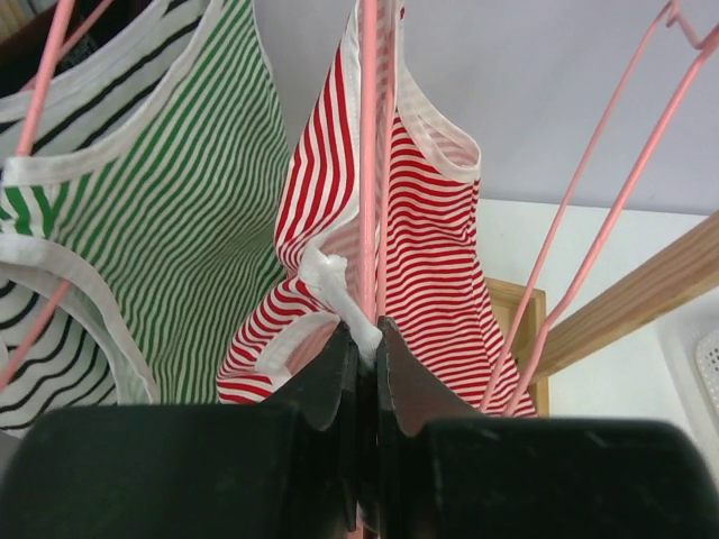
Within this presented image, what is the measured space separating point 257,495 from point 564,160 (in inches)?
30.78

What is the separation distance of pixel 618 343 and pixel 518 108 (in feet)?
1.269

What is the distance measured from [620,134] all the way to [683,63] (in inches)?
4.77

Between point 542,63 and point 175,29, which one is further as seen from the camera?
point 542,63

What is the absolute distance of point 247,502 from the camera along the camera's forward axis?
0.030m

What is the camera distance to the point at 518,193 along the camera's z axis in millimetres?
783

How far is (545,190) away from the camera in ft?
2.556

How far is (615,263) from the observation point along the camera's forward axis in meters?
0.751

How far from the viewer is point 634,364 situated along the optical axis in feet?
2.151

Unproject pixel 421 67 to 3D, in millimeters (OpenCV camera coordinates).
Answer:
(72, -257, 553)

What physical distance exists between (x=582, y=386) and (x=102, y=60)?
662mm

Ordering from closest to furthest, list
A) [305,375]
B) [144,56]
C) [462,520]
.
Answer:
[462,520] → [305,375] → [144,56]

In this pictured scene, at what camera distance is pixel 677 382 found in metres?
0.651

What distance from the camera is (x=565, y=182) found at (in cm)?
75.9

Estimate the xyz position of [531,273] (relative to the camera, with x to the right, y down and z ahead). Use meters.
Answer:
(0.255, 0.005, 0.670)

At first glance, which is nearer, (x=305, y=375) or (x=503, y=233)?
(x=305, y=375)

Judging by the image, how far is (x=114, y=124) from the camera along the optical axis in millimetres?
264
